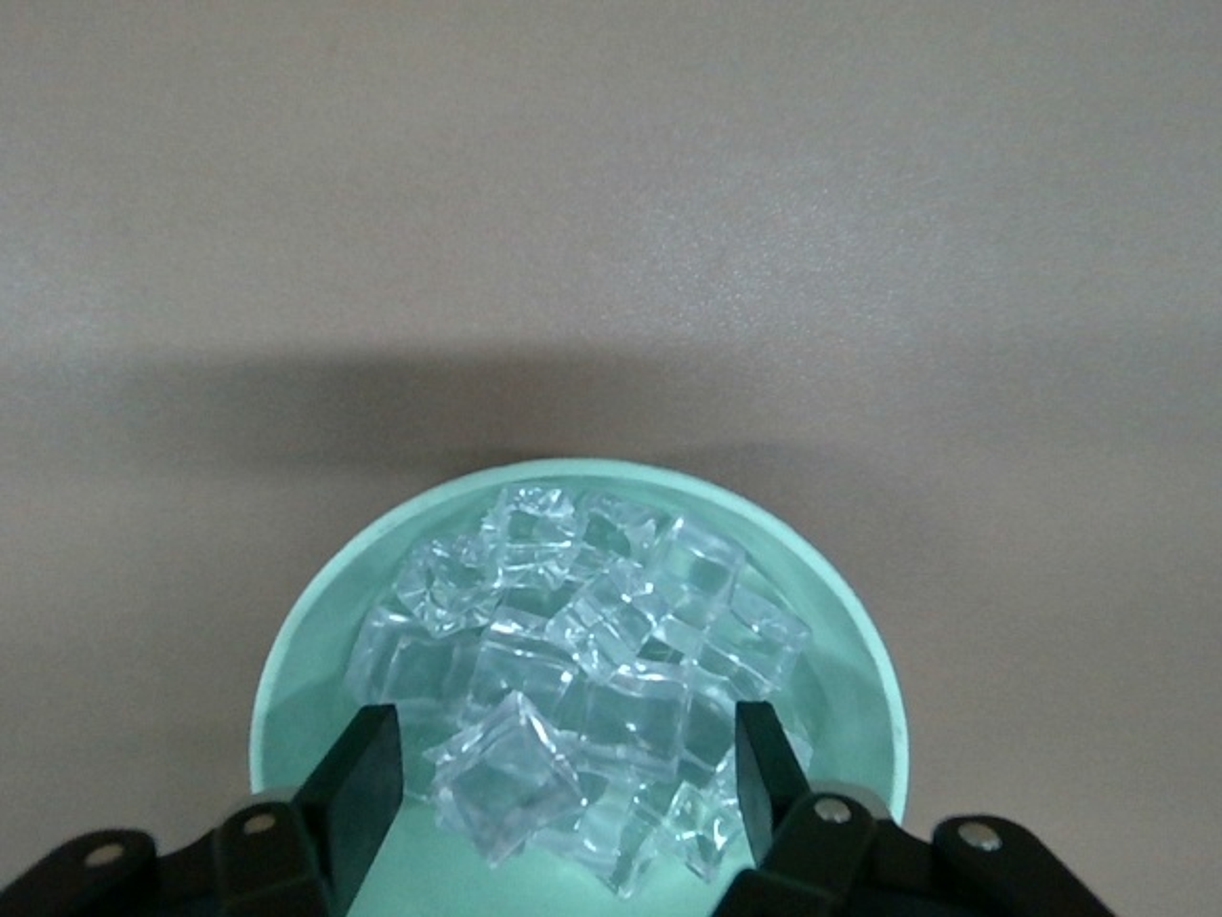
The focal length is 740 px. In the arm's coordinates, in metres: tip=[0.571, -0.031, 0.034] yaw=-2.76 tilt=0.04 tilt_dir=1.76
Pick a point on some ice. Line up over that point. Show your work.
Ice: pixel (573, 698)
Spot straight below the gripper: (570, 695)
Error right in the picture: about 0.001 m
Error up in the picture: about -0.001 m
Picture right, in the arm's axes = (cos(yaw), sin(yaw)) = (cos(-2.76), sin(-2.76)) = (-0.928, -0.372)
Picture up, in the arm's axes = (-sin(yaw), cos(yaw)) = (0.372, -0.928)
Move = error right * picture right + error up * picture up = 0.001 * (-0.928, -0.372) + (-0.001) * (0.372, -0.928) = (-0.001, 0.001) m
Goal = tip + move = (0.571, -0.031) + (-0.001, 0.001) = (0.570, -0.030) m
Distance to move = sqrt((-0.001)^2 + 0.001^2) = 0.001 m
Lined up already (within 0.02 m)? 0.001 < 0.02, so yes
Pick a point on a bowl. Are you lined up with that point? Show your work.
Bowl: pixel (306, 650)
Spot straight below the gripper: (570, 695)
Error right in the picture: about -0.054 m
Error up in the picture: about 0.022 m
Picture right, in the arm's axes = (cos(yaw), sin(yaw)) = (cos(-2.76), sin(-2.76)) = (-0.928, -0.372)
Picture up, in the arm's axes = (-sin(yaw), cos(yaw)) = (0.372, -0.928)
Move = error right * picture right + error up * picture up = -0.054 * (-0.928, -0.372) + 0.022 * (0.372, -0.928) = (0.058, 0.000) m
Goal = tip + move = (0.571, -0.031) + (0.058, 0.000) = (0.629, -0.031) m
Distance to move = sqrt(0.058^2 + 0.000^2) = 0.058 m
Lined up (within 0.02 m)? 0.058 >= 0.02, so no
